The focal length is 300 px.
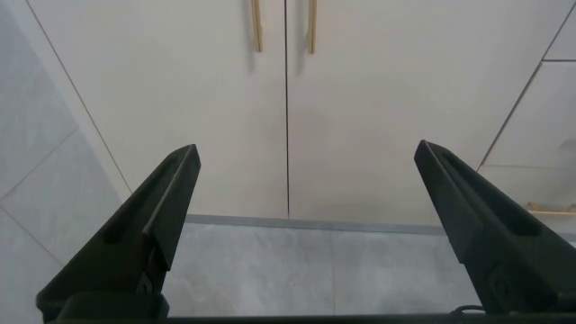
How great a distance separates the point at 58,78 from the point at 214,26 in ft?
1.024

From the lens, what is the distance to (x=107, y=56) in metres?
0.474

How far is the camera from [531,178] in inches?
22.99

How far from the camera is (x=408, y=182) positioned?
0.613 m

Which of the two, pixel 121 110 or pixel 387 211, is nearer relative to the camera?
pixel 121 110

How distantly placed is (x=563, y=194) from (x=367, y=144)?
0.448m

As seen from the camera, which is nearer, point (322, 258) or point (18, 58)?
point (18, 58)

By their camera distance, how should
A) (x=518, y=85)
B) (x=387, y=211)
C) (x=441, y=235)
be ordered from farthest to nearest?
(x=441, y=235) → (x=387, y=211) → (x=518, y=85)

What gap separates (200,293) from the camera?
0.708m

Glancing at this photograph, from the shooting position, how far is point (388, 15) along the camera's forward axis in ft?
1.320

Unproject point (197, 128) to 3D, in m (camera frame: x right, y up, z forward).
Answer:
(-0.170, 0.071, 0.560)

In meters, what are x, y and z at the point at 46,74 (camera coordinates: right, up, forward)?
(-0.416, 0.158, 0.501)

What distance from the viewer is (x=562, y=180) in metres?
0.581

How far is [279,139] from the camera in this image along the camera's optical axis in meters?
0.563

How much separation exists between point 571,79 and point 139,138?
75.4cm

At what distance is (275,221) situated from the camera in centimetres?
81.3

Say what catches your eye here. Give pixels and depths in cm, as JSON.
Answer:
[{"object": "cabinet doors", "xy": [292, 100], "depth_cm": 50.4}]

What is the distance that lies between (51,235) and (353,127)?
1.921 feet
